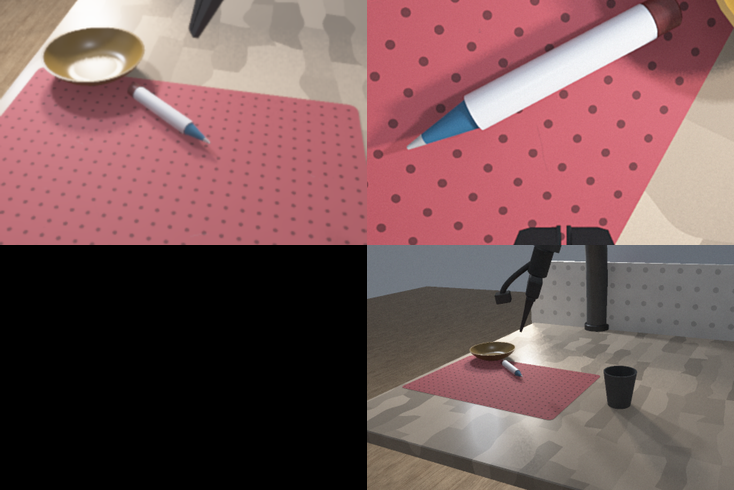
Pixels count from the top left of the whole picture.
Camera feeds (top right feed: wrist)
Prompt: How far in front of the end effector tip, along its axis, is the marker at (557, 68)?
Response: 0.099 m.

